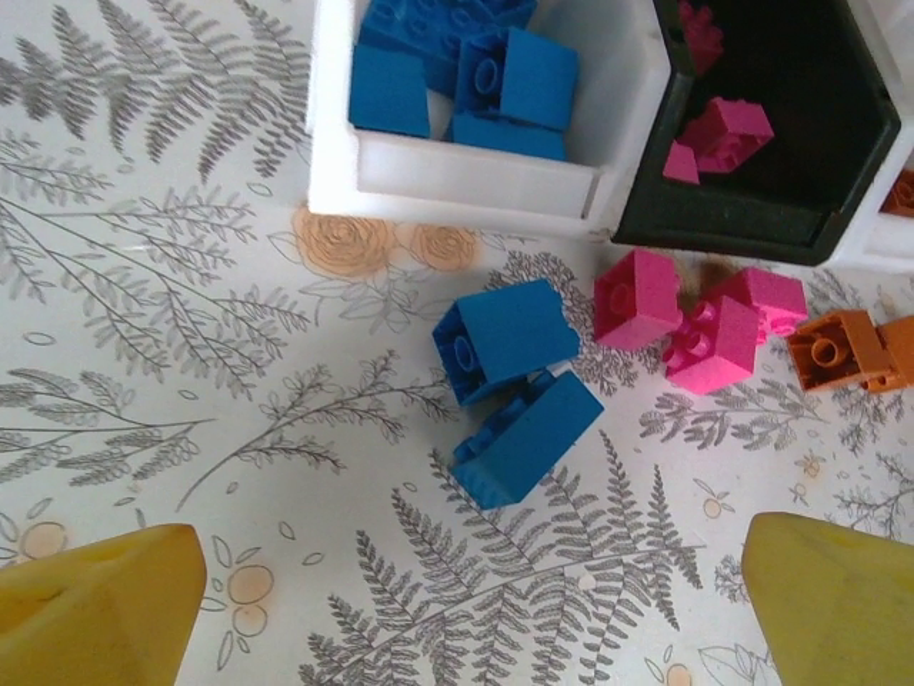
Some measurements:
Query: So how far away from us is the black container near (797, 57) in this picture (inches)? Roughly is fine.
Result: 11 in.
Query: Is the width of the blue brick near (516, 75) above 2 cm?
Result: Yes.
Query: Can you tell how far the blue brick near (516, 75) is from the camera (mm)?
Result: 216 mm.
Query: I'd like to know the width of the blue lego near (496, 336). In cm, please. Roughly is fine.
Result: 3 cm.
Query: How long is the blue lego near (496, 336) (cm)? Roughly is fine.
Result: 5 cm.
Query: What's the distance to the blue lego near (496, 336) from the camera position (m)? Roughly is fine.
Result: 0.19 m.
